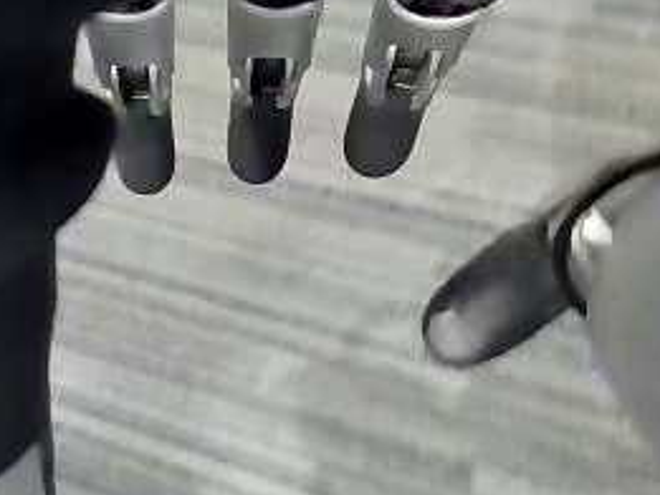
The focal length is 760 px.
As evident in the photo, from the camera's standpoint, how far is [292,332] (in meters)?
0.676

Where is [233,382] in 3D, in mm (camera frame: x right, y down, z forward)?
(-89, 123, 685)

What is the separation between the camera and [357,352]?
66.2 cm

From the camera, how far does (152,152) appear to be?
15.2 centimetres

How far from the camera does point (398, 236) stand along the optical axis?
2.175ft

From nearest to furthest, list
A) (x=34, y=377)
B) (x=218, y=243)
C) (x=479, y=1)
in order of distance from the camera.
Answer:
(x=34, y=377) < (x=479, y=1) < (x=218, y=243)

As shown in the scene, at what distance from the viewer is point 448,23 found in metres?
0.126

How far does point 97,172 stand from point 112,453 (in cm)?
69.6

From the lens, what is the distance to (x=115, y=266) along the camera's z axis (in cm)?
72.3

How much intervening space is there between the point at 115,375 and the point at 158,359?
4.9cm

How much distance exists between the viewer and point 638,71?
0.631 metres

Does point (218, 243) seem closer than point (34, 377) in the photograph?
No

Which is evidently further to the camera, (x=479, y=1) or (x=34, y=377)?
(x=479, y=1)

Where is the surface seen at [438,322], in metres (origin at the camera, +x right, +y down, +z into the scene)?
(0.074, 0.053, 0.554)

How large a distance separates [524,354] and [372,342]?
0.119 m

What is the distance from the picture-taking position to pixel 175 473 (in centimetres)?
69.0

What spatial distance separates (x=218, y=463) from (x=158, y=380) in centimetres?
9.7

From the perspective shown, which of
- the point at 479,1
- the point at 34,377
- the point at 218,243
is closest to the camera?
the point at 34,377

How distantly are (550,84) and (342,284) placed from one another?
0.744ft

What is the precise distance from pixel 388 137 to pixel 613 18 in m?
0.543

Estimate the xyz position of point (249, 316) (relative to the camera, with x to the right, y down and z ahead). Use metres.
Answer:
(-0.075, 0.063, 0.687)

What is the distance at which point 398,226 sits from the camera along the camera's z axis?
0.663 metres
